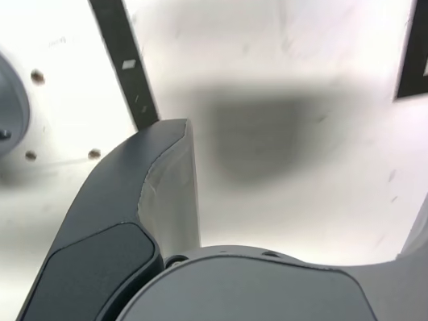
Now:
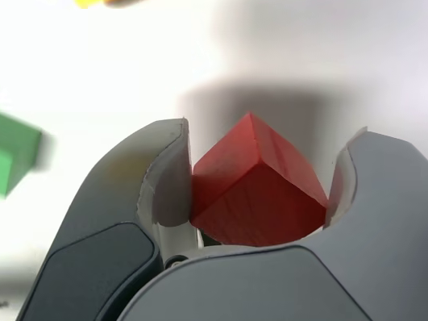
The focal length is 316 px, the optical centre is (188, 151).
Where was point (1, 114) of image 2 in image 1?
out of view
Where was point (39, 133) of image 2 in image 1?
out of view
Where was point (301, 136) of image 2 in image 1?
out of view
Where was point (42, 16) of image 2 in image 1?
out of view
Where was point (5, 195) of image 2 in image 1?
out of view
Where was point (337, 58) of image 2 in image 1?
out of view
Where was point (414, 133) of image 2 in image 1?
out of view
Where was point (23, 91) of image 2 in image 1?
out of view
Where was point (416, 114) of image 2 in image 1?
out of view
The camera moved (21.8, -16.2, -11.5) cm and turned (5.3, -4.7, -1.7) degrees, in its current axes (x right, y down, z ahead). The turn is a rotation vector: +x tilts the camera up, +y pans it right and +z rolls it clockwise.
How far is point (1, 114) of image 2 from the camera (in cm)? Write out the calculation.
Same point in image 1: out of view, so can't triangulate
Depth ≈ 22.9 cm
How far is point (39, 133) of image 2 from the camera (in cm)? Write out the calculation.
Same point in image 1: out of view, so can't triangulate
Depth ≈ 23.5 cm
